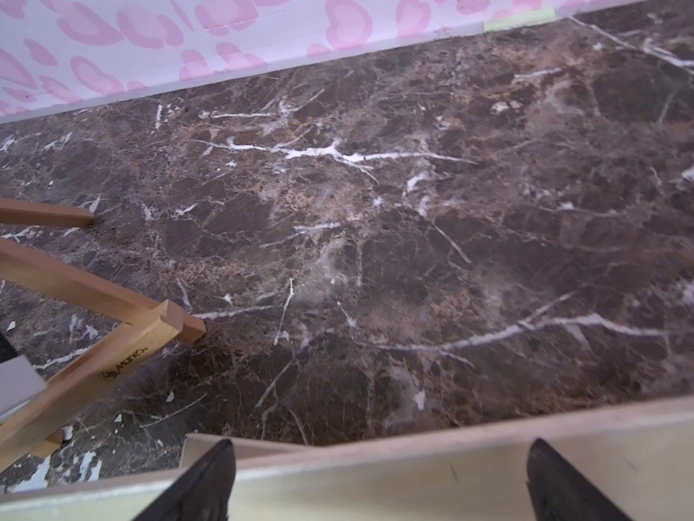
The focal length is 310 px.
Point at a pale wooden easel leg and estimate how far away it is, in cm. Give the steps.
Location: (97, 371)
Edges: (61, 371), (87, 405)
Span in pixels = √((87 − 61)² + (405 − 371)²) = 43 px
Physical span ≈ 3.0 cm
Depth = focal length × physical span / span in pixels = 310 × 3.0 / 43 = 21.6 cm
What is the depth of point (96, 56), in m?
0.41
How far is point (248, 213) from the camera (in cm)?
31.8
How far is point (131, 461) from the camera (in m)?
0.26
